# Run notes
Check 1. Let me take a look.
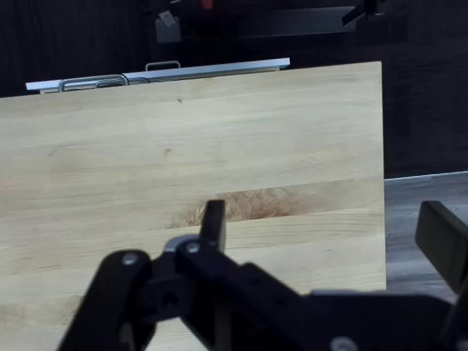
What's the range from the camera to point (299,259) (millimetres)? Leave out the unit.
507
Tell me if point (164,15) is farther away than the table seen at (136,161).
Yes
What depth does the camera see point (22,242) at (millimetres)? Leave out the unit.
504
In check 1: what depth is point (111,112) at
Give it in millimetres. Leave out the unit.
469
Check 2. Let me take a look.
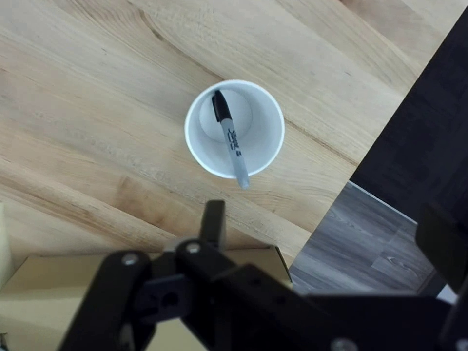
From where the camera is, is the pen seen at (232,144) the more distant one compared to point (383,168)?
No
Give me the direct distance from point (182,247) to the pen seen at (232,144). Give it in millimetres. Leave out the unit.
230
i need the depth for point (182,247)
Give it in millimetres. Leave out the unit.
114
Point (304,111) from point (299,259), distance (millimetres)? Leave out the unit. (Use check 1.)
209
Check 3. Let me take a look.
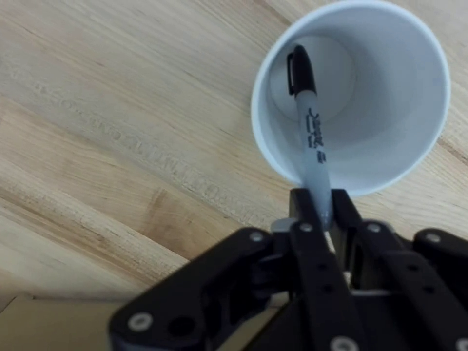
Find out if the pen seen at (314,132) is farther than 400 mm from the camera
No
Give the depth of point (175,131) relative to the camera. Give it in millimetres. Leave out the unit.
269
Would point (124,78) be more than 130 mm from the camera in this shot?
Yes
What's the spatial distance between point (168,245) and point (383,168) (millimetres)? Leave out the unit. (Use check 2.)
1198
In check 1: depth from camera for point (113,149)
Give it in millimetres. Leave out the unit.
478
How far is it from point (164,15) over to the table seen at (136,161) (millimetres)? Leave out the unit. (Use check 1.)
911
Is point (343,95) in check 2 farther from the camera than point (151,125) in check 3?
Yes
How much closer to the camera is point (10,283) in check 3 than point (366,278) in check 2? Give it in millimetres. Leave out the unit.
1285
